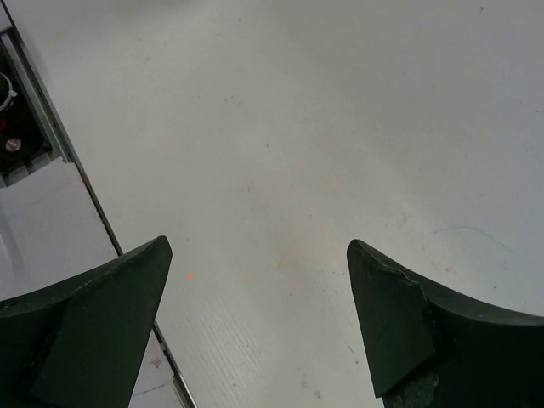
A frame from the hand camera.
- How much depth separates the spot at pixel (x=520, y=353) from the spot at pixel (x=337, y=27)?
- ~37.7 cm
- What's the distance to the spot at pixel (x=266, y=245) from the camera position?
- ~35.9 cm
- I'm wondering how far the spot at pixel (x=250, y=36) is from the spot at pixel (x=302, y=389).
- ~41.9 cm
- Which has the larger depth value, the spot at pixel (x=302, y=389) or the spot at pixel (x=250, y=36)?
- the spot at pixel (x=250, y=36)
- Is the spot at pixel (x=36, y=19) out past 100 cm from the camera? Answer yes or no.
- no
- How far does the spot at pixel (x=77, y=21) lie from the point of view of this shot?
- ~45.9 cm
